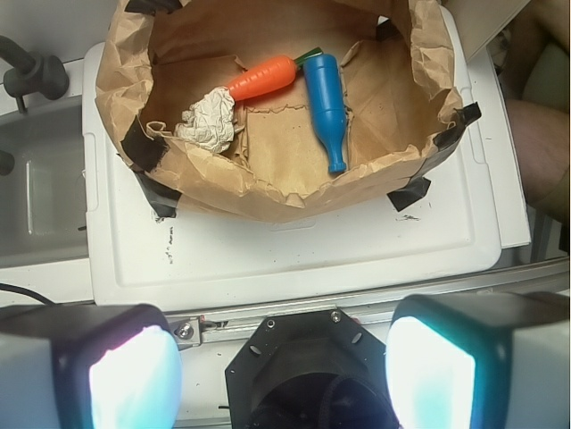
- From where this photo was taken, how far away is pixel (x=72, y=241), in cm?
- roughly 34.2 cm
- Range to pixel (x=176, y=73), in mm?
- roughly 297 mm
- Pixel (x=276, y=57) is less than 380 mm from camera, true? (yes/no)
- yes
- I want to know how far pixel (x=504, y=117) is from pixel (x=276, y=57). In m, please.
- roughly 0.248 m
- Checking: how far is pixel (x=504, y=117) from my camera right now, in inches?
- roughly 11.5 in
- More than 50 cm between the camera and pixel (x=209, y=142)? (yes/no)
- no
